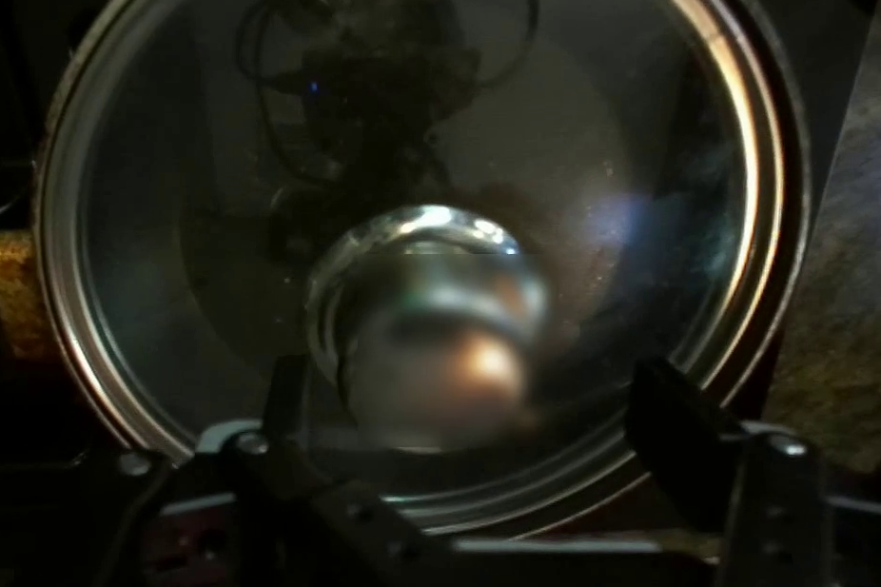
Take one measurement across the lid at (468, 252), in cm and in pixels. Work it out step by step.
True span ≈ 19.6 cm
Edges: (41, 252), (800, 252)
Apparent span = 800 - 41 = 759 px
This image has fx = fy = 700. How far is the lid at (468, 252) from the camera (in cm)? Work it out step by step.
Depth = focal length * true span / apparent span = 700 * 19.6 / 759 = 18.1 cm
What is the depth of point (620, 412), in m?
0.213
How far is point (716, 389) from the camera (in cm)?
20.2
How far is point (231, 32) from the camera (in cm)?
15.8
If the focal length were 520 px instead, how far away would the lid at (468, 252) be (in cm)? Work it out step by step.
Depth = focal length * true span / apparent span = 520 * 19.6 / 759 = 13.4 cm
